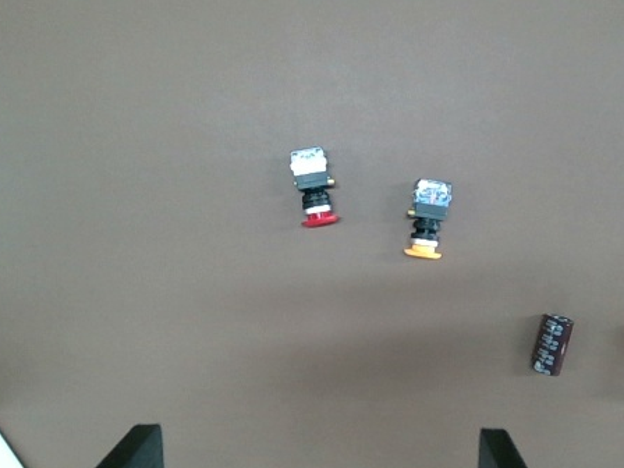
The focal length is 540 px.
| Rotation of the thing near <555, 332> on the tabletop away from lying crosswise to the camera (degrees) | 77 |
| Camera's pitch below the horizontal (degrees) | 83 |
